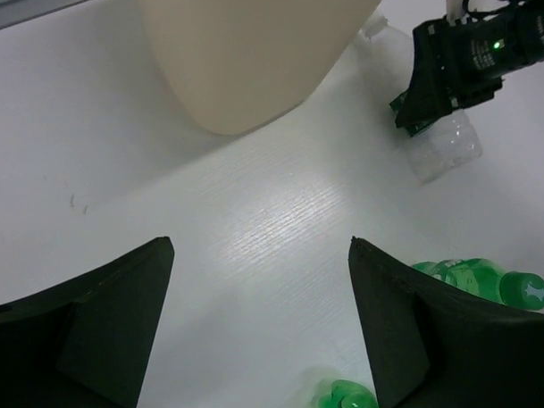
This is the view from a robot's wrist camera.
Between the green bottle seen at (x=475, y=277) and point (x=62, y=115), the one that comes first in depth is the green bottle seen at (x=475, y=277).
The bin seen at (x=253, y=60) is at a depth of 26.1 centimeters.
The range from the camera to point (x=81, y=362) is 8.2 centimeters.
Between point (x=397, y=307) and point (x=112, y=178), the lens is nearest to point (x=397, y=307).
Between point (x=407, y=42) and point (x=290, y=142), the one closer to the camera is point (x=290, y=142).
Between the green bottle seen at (x=475, y=277) and the bin seen at (x=253, y=60), the distance is 27.3 centimeters.
